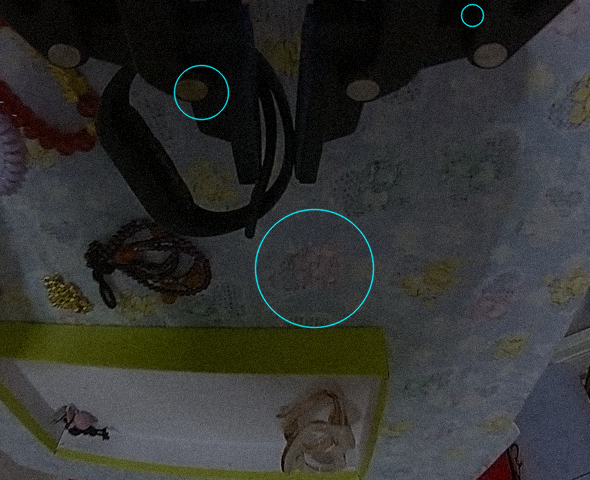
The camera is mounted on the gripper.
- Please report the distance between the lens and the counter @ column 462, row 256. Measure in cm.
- 19.0 centimeters.
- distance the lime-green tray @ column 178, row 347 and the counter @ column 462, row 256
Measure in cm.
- 15.3 centimeters.
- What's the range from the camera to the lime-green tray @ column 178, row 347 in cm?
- 21.1 centimeters.
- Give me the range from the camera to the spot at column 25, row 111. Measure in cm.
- 14.7 centimeters.
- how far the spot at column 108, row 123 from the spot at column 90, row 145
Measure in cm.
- 5.6 centimeters.
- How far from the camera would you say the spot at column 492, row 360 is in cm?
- 23.8 centimeters.
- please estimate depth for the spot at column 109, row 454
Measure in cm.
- 29.7 centimeters.
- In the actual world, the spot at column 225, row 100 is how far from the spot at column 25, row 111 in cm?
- 12.1 centimeters.
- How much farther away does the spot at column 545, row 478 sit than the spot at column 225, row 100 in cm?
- 42.7 centimeters.
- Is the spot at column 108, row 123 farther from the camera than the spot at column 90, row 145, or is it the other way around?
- The spot at column 90, row 145.
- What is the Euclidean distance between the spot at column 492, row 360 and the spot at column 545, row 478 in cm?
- 50.8 centimeters.
